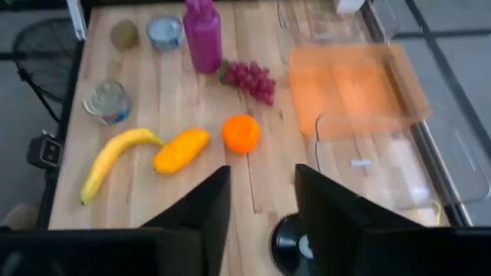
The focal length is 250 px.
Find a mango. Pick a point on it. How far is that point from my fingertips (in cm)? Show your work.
Where the fingertips would meet: at (267, 178), depth ≈ 10.9 cm
Mango: at (181, 149), depth ≈ 45.2 cm
Ahead = object depth - fingertip depth = 45.2 - 10.9 = 34.3 cm
Right of the fingertips ≈ -12.3 cm
Down from the fingertips ≈ 0.7 cm
Total distance = √(ahead² + right² + down²) = √(34.3² + (-12.3)² + 0.7²) = 36.4 cm
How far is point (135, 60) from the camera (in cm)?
58.8
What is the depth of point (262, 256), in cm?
42.7
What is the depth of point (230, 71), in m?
0.533
